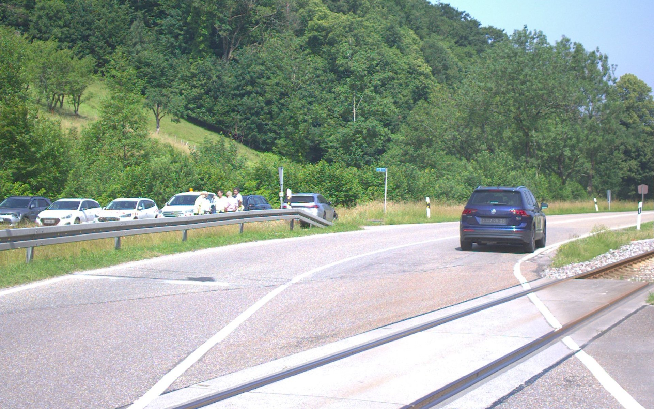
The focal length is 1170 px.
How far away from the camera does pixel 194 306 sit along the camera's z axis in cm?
1355

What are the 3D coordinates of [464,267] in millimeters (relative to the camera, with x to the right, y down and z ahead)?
(2565, 1224, 21396)

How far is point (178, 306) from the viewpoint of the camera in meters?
13.5

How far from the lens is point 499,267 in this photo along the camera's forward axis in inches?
839

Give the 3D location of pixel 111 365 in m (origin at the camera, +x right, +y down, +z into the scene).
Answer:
(-1.71, 1.32, 9.36)

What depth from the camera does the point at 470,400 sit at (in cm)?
806

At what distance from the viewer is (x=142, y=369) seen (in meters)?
9.25

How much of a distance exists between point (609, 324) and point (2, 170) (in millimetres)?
52663

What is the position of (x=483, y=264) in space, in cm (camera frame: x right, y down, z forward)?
(302, 121, 2220)

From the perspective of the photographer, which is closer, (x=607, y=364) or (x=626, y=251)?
(x=607, y=364)

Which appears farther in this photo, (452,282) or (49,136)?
(49,136)

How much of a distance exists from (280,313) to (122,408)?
5461 mm

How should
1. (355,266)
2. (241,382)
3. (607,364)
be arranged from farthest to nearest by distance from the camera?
(355,266) → (607,364) → (241,382)

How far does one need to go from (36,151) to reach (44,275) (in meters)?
47.7

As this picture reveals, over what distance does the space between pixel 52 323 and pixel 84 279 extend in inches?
190

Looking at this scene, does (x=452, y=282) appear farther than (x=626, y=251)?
No

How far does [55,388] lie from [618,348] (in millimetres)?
5173

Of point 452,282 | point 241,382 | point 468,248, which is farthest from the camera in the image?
point 468,248

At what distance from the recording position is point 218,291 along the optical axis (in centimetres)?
1550

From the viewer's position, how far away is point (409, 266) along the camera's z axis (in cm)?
2144

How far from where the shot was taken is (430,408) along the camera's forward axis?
25.6ft

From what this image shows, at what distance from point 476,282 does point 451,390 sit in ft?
30.3

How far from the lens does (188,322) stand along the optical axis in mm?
12111
